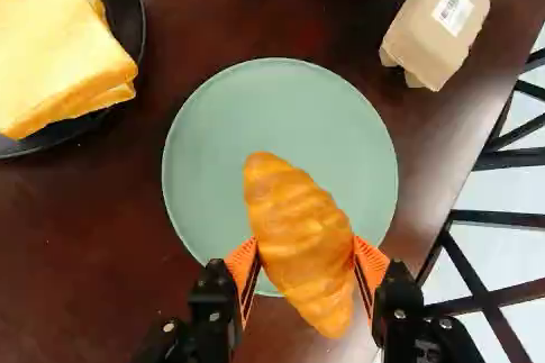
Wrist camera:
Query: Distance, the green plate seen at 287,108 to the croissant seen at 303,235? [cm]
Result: 18.1
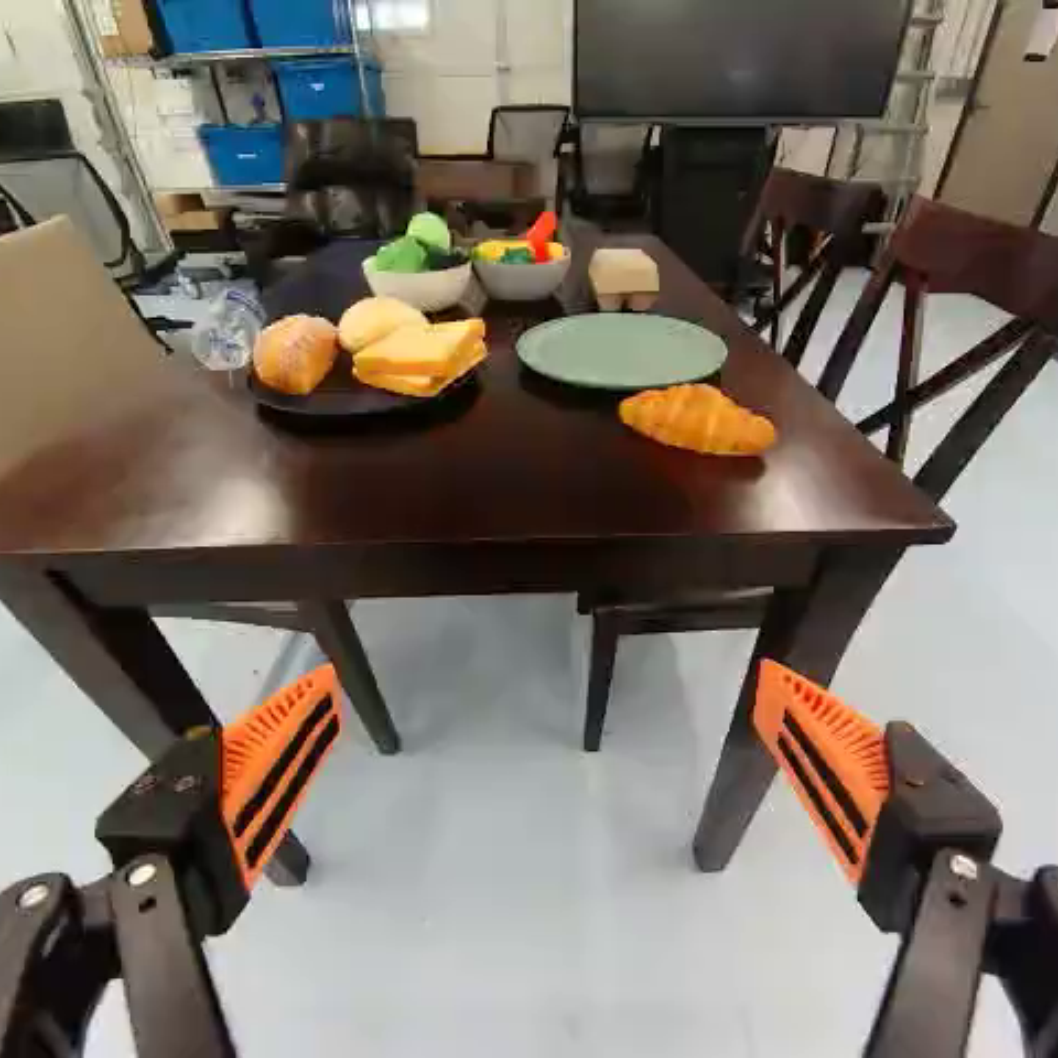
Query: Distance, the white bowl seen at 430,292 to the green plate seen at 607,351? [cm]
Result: 28.5
